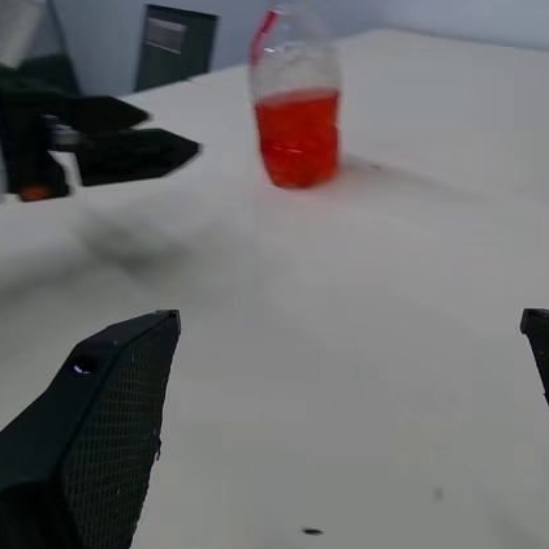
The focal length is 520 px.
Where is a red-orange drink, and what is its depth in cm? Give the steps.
Pixel: (295, 120)
Edges: (297, 90), (297, 187)
Size in the image = 187 - 90 = 97 px
True size ≈ 7.5 cm
Depth = focal length * true size / size in the image = 520 * 7.5 / 97 = 40.2 cm
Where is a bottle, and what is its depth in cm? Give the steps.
Pixel: (295, 70)
Edges: (251, 76), (340, 76)
Size in the image = 340 - 251 = 89 px
True size ≈ 6.8 cm
Depth = focal length * true size / size in the image = 520 * 6.8 / 89 = 39.7 cm
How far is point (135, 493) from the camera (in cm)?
7.9
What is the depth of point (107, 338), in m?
0.080
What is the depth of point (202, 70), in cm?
89.0
